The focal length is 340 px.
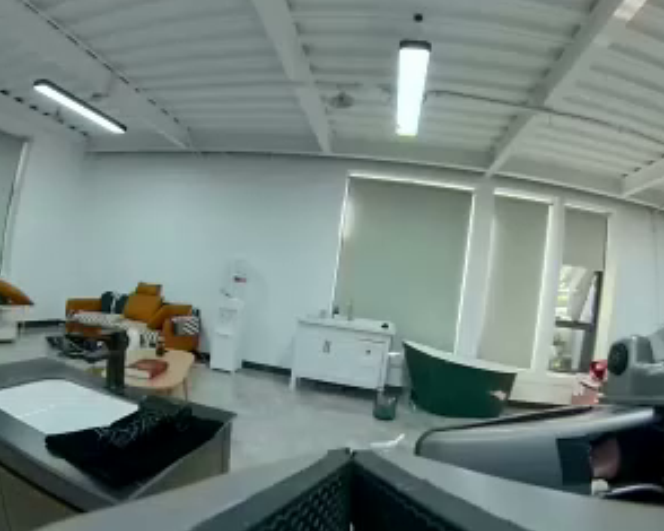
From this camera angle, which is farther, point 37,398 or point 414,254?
point 414,254

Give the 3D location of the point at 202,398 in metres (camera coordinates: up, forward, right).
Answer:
(-1.205, 2.887, -1.197)

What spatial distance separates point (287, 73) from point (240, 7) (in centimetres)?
60.3

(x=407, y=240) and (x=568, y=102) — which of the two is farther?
(x=407, y=240)

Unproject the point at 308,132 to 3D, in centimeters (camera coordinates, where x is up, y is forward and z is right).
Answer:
(161.6, 401.3, -29.3)

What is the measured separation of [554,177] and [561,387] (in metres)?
2.611

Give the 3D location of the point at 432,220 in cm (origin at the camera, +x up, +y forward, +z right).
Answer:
(56.9, 410.0, 123.6)

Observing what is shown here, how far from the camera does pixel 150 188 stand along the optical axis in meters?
4.540

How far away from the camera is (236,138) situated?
418.5 cm

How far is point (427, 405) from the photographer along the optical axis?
3251 millimetres

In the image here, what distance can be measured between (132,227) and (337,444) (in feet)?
13.329

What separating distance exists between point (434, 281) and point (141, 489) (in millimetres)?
3877

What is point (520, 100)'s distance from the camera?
8.460 ft

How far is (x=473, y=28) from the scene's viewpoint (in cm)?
191.6

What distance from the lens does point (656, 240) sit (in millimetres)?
3529

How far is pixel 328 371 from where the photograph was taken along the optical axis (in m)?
3.508

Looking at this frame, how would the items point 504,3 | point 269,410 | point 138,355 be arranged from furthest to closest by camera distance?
point 269,410 → point 138,355 → point 504,3

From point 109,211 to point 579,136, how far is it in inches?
236.99

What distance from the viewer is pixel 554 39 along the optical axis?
1794 millimetres

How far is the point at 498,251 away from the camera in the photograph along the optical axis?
12.998 feet

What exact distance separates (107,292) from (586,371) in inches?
263.40

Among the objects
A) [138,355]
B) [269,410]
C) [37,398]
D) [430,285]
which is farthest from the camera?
[430,285]

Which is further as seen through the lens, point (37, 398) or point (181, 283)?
point (181, 283)
